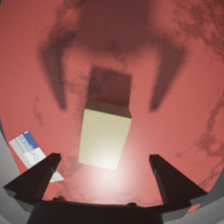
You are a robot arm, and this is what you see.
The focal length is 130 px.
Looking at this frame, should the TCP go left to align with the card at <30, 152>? Yes.
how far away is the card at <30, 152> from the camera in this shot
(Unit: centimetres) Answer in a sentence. The card at <30, 152> is at a depth of 14.6cm.
